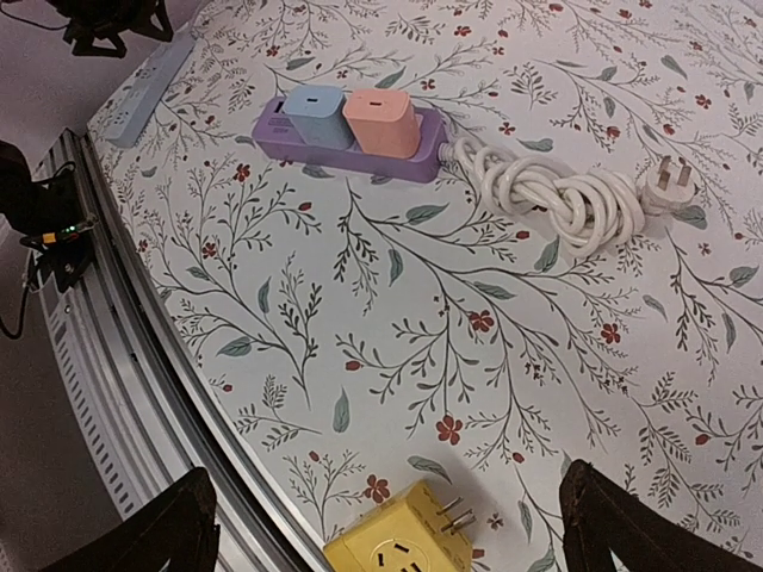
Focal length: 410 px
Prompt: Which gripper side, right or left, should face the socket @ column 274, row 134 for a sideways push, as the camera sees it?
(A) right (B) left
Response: B

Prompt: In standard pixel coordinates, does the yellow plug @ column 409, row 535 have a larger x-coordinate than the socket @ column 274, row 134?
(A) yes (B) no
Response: A

